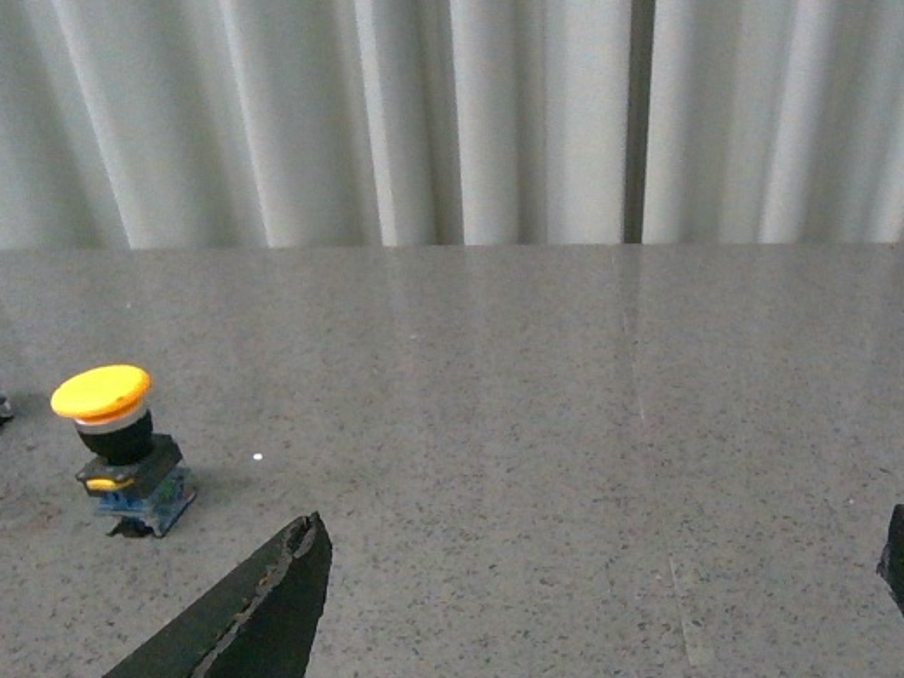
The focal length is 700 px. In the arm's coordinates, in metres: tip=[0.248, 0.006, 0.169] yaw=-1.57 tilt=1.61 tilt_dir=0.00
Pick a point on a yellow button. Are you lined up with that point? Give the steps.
Yellow button: pixel (115, 447)
Where the gripper would land, going straight down: below the picture
Error right in the picture ≈ -0.197 m
Error up in the picture ≈ 0.179 m
Picture right, in the arm's axes = (cos(yaw), sin(yaw)) = (cos(-1.57), sin(-1.57)) = (0.001, -1.000)
Picture up, in the arm's axes = (-sin(yaw), cos(yaw)) = (1.000, 0.001)
Move = error right × picture right + error up × picture up = -0.197 × (0.001, -1.000) + 0.179 × (1.000, 0.001) = (0.179, 0.197) m
New position = tip + move = (0.248, 0.006) + (0.179, 0.197) = (0.427, 0.203) m
Distance to move = √(0.179² + 0.197²) = 0.266 m
Lined up (within 0.02 m)? 0.266 ≥ 0.02, so no
